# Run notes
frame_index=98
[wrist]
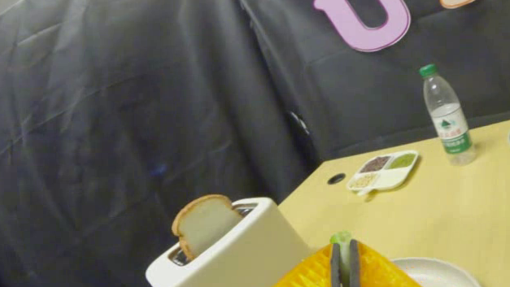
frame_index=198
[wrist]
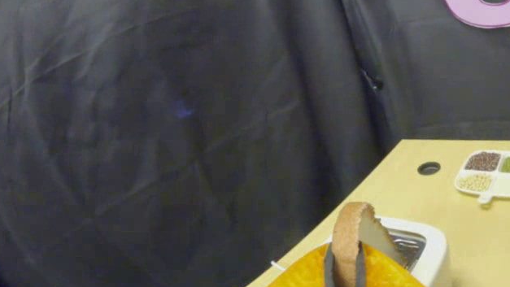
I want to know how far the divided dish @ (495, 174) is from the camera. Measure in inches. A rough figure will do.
The divided dish @ (495, 174) sits about 14in away.

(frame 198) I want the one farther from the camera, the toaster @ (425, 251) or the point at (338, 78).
The point at (338, 78) is the farther one.

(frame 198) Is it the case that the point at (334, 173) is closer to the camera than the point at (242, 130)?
No.

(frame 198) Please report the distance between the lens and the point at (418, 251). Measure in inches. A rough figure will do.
About 7in from the camera.

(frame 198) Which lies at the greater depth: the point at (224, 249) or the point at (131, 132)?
The point at (224, 249) is further.

